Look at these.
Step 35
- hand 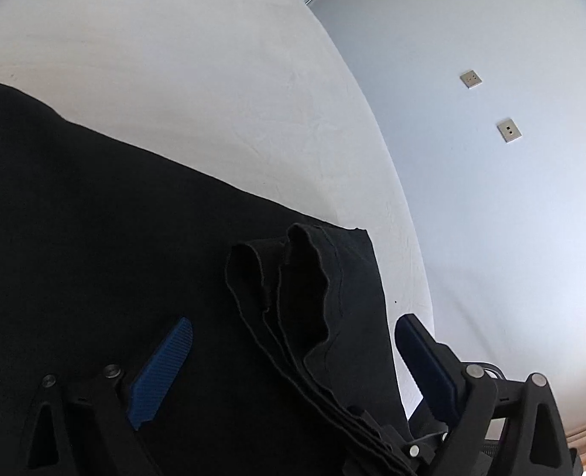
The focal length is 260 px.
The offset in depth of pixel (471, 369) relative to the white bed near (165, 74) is -0.083 m.
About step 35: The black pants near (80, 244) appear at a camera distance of 0.085 m.
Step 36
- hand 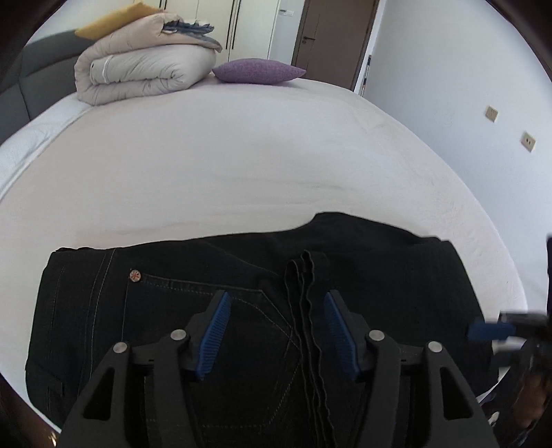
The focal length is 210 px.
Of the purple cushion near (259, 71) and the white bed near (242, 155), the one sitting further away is the purple cushion.
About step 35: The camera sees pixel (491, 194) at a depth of 0.995 m.
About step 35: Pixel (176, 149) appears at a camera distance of 0.145 m.
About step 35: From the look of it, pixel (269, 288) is 0.134 m from the camera.
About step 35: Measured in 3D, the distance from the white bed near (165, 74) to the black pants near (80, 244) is 0.141 m.
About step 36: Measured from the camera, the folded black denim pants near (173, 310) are 0.139 m away.
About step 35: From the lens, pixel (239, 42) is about 0.230 m away.
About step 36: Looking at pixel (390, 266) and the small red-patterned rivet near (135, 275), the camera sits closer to the small red-patterned rivet near (135, 275).
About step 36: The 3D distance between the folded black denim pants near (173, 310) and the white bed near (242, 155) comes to 0.270 m.
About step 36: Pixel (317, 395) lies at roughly 0.116 m from the camera.
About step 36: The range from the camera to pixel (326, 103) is 0.628 m.
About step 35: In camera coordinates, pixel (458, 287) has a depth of 1.134 m.
